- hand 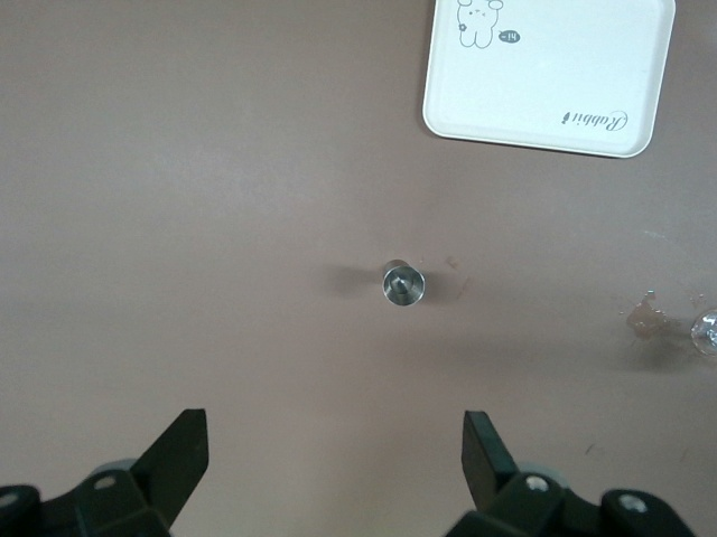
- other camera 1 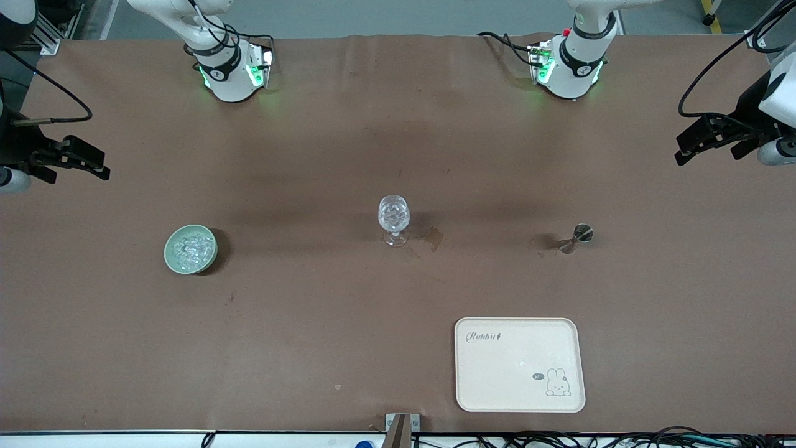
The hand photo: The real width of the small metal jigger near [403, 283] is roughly 5.0 cm.
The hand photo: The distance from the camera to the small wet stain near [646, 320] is 61.3 cm.
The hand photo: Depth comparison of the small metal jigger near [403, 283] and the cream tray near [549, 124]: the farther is the cream tray.
